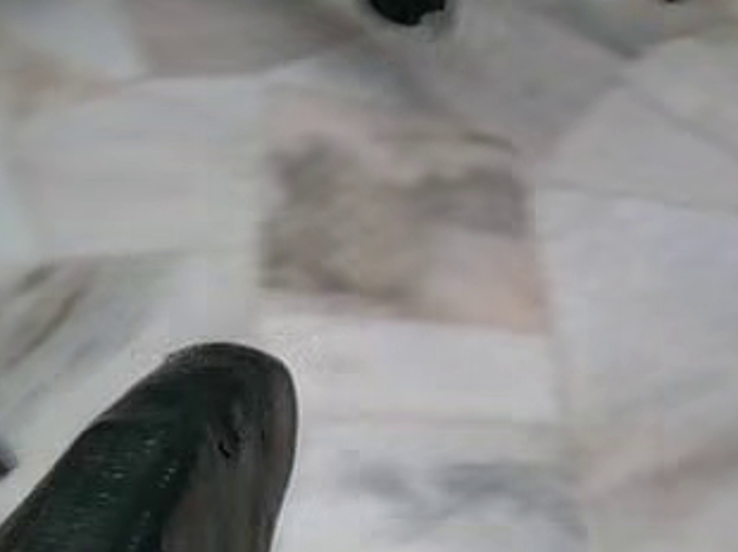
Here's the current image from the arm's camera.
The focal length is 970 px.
In camera coordinates, pixel 415,546 has a depth of 85.4 centimeters.
The camera is separated from pixel 382,241 by 107.8 centimeters.
The 3D distance between pixel 543,215 and pixel 153,300 comes to 43.3 centimeters.
Seen from the camera, pixel 94,505 lies at a depth of 6.9 centimeters.
The camera is separated from pixel 153,300 by 104.1 centimeters.
The depth at pixel 401,341 is 98.9 centimeters.
Seen from the camera, pixel 101,265 lies at a depth of 108.0 centimeters.
From where the picture was taken, pixel 543,215 is about 109.4 centimeters away.
